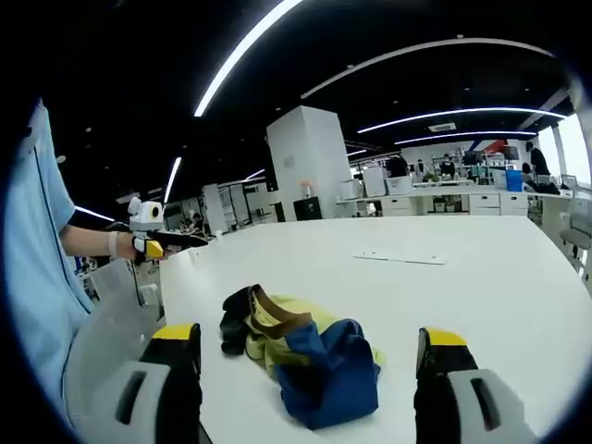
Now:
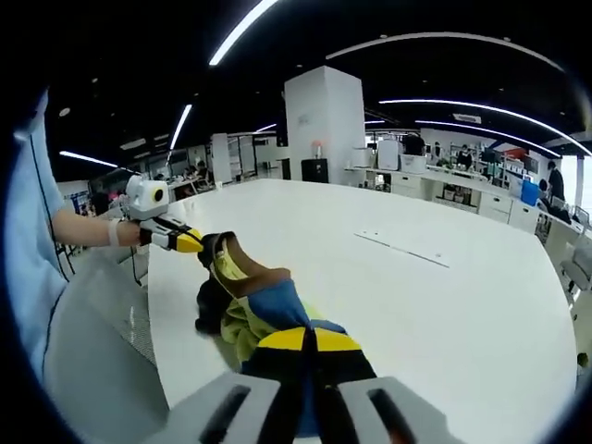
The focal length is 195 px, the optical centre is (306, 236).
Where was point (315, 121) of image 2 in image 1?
[301, 162]
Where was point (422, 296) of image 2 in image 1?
[424, 292]
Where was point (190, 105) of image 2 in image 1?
[179, 158]
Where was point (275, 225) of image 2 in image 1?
[280, 261]
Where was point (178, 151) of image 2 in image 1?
[172, 204]
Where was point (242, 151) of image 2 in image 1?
[234, 200]
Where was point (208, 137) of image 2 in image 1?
[200, 189]
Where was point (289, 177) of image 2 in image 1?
[283, 219]
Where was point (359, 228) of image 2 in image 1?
[358, 251]
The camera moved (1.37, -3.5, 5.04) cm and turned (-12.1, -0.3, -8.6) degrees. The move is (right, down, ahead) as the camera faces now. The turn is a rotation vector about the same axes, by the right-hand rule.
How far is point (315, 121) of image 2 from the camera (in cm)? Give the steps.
In image 1: (301, 162)
Lens distortion: too large to triangulate
Depth by eye ≈ 270.0 cm
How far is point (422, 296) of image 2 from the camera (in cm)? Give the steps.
In image 1: (424, 292)
Lens distortion: too large to triangulate
Depth by eye ≈ 30.4 cm
